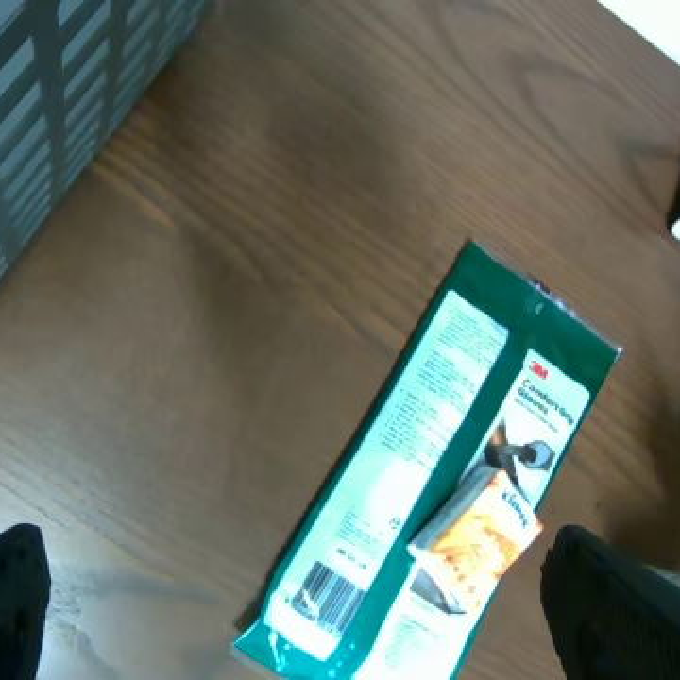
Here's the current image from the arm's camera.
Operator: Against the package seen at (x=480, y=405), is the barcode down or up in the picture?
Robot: down
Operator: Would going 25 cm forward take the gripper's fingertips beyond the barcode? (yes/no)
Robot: yes
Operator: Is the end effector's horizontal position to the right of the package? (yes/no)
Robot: no
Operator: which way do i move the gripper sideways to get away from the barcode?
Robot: left
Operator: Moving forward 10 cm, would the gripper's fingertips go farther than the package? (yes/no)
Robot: no
